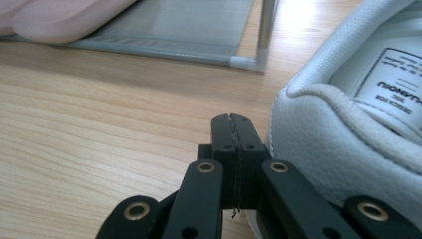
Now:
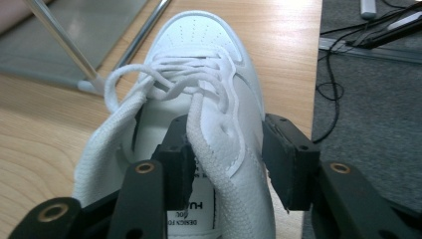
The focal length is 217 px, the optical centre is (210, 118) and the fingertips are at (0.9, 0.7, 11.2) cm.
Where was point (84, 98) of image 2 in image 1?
[235, 74]
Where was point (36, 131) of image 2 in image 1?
[194, 108]
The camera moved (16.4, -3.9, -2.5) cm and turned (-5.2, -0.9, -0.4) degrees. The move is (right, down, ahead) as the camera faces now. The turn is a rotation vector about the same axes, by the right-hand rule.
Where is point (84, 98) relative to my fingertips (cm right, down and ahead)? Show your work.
Match in image 1: (235, 74)
Lens distortion: small
Corrected for the turn = (235, 74) rotated by (5.2, 0.9, 0.4) degrees = (239, 53)
Disparity in x = 239 - 84 = 155 px
Pixels from centre = 239 - 210 = 29 px
Depth = (focal length * move right - pixels from centre * move ahead) / disparity = (217 * 16.4 - 29 * (-2.5)) / 155 = (3558.8 - (-72.5)) / 155 = 3631.3 / 155 = 23.4 cm
Right of the camera: about -13.7 cm
Down from the camera: about -2.3 cm
Offset = (right, down, depth) - fingertips = (-13.7, -2.3, 23.4) - (0.9, 0.7, 11.2) = (-14.6, -3.0, 12.2) cm
Between the fingers? no
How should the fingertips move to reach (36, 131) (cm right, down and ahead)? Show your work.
Match in image 1: (194, 108)
Lens distortion: small
Corrected for the turn = (194, 108) rotated by (5.2, 0.9, 0.4) degrees = (197, 88)
Disparity in x = 197 - 36 = 161 px
Pixels from centre = 197 - 210 = -13 px
Depth = (focal length * move right - pixels from centre * move ahead) / disparity = (217 * 16.4 - (-13) * (-2.5)) / 161 = (3558.8 - 32.5) / 161 = 3526.3 / 161 = 21.9 cm
Right of the camera: about -17.8 cm
Down from the camera: about 1.3 cm
Offset = (right, down, depth) - fingertips = (-17.8, 1.3, 21.9) - (0.9, 0.7, 11.2) = (-18.7, 0.6, 10.7) cm
Between the fingers? no
